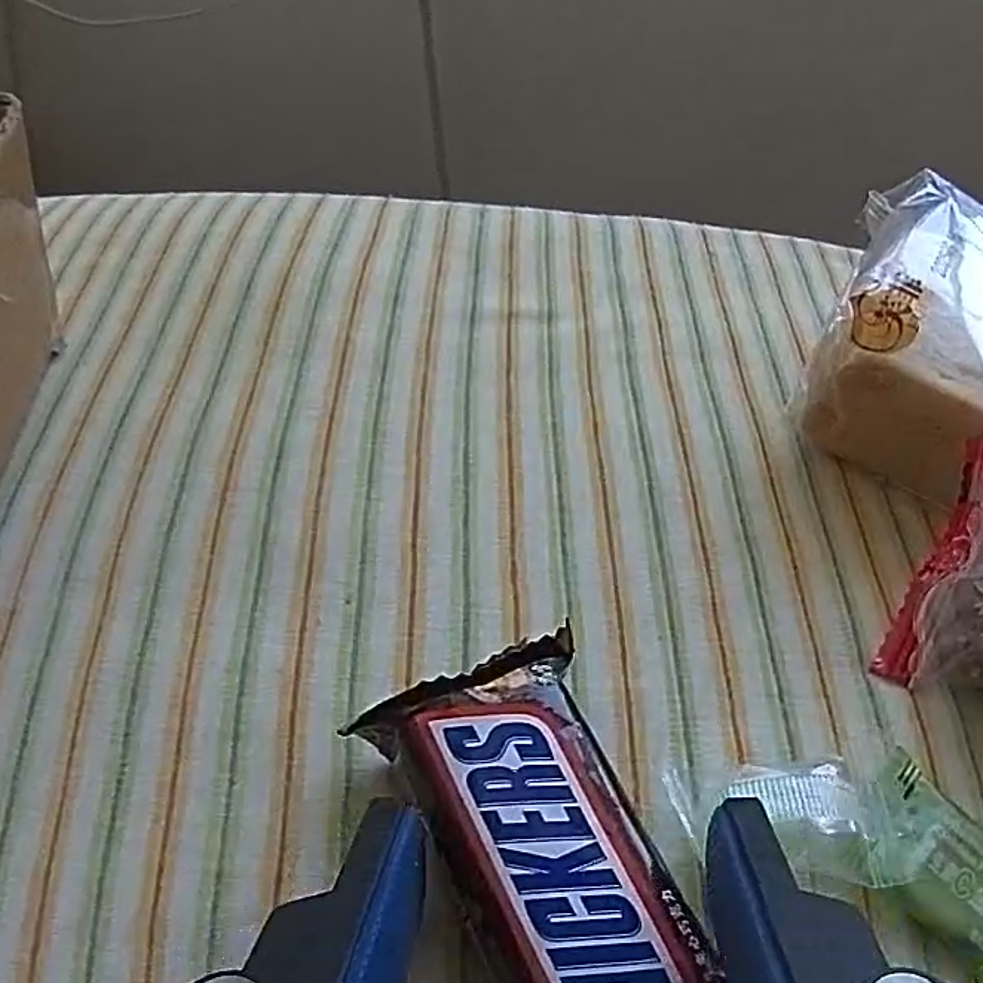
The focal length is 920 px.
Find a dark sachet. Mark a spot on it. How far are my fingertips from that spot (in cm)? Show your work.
Where the fingertips would meet: at (564, 828), depth ≈ 13.1 cm
Dark sachet: at (603, 965), depth ≈ 10.9 cm
Forward = object depth - fingertip depth = 10.9 - 13.1 = -2.2 cm
Right of the fingertips ≈ 0.5 cm
Down from the fingertips ≈ 1.3 cm
Total distance = √(forward² + right² + down²) = √((-2.2)² + 0.5² + 1.3²) = 2.6 cm
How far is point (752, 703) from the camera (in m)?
0.161
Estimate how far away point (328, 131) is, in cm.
54.2
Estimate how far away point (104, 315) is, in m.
0.202
